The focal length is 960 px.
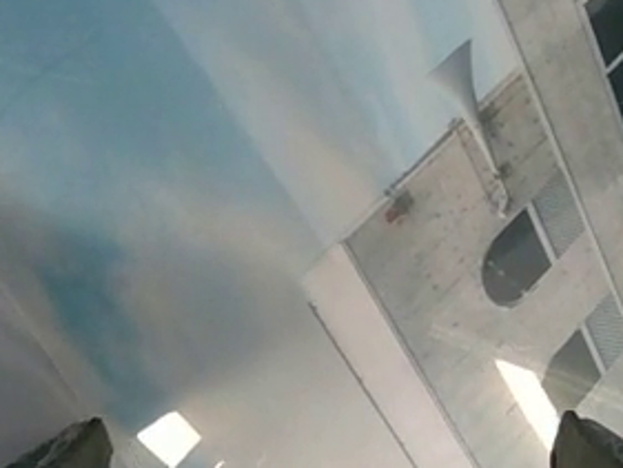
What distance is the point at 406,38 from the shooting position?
0.18 m

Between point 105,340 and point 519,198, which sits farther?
point 519,198

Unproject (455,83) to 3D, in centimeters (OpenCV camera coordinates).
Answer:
(2.7, -2.8, 18.4)

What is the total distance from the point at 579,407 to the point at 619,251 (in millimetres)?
37

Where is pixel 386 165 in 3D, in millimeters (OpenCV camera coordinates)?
(14, -12, 177)

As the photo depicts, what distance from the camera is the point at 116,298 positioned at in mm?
150

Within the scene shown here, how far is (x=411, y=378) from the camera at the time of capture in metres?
0.19

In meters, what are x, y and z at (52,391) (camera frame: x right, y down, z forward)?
(-0.039, 0.024, 0.146)

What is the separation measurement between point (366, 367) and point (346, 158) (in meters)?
0.04

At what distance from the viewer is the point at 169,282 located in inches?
6.12

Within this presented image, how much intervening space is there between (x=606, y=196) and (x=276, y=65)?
91 millimetres

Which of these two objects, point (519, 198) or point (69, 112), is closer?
point (69, 112)

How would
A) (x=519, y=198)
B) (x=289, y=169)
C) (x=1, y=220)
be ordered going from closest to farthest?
(x=1, y=220) < (x=289, y=169) < (x=519, y=198)

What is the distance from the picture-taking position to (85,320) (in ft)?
0.48

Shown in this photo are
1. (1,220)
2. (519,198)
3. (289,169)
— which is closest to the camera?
(1,220)

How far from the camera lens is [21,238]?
140 millimetres

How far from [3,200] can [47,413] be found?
3.3cm

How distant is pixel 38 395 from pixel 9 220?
0.089ft

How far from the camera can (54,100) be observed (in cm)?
14.1

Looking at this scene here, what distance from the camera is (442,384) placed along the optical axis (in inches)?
7.62

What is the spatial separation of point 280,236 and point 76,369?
0.135ft

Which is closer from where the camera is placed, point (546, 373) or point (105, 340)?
point (105, 340)

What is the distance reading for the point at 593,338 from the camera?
0.718ft
